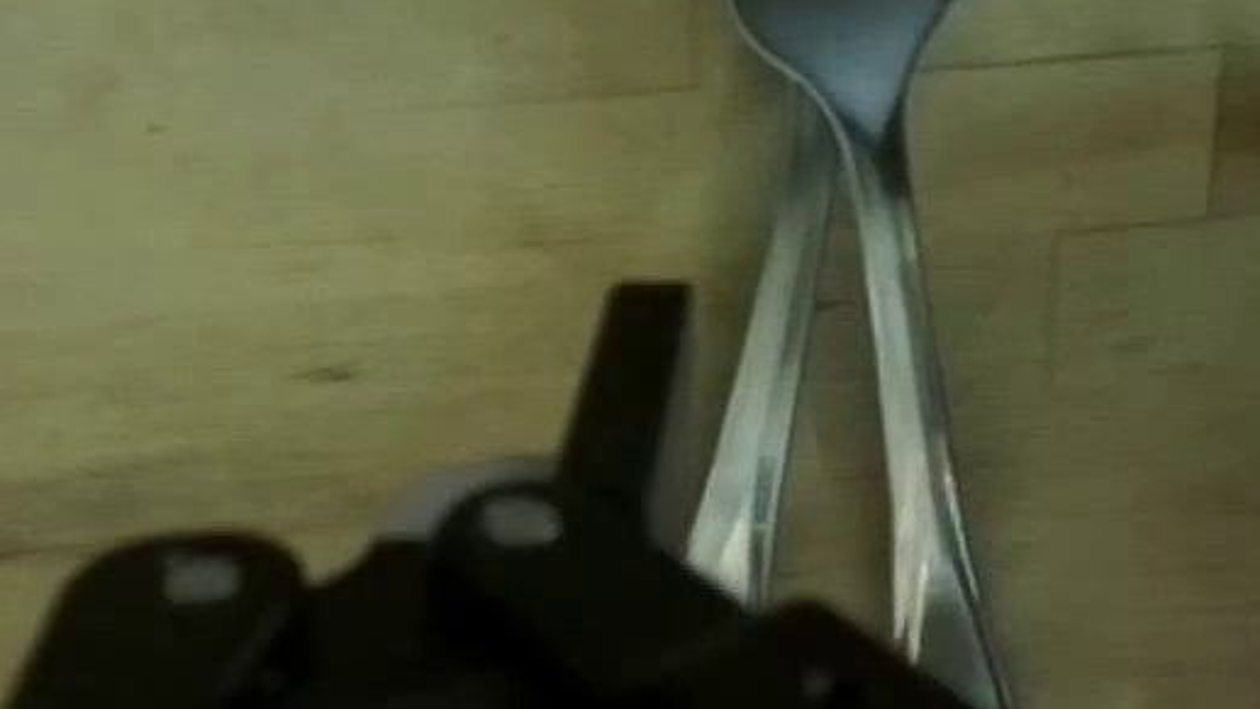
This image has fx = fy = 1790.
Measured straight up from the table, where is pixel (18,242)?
0.0 centimetres
